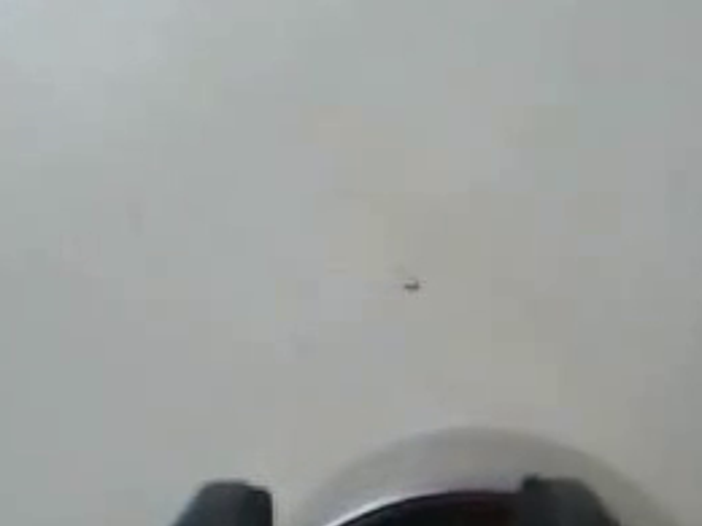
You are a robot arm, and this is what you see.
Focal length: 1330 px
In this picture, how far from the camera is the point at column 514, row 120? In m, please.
0.238 metres.
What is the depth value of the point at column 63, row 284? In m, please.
0.245 metres.
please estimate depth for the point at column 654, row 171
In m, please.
0.234 metres.
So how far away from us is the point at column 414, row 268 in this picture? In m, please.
0.238 metres.
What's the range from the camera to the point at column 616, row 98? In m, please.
0.236 metres.
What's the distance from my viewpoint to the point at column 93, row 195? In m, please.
0.246 metres.
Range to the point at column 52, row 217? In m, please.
0.247 metres.
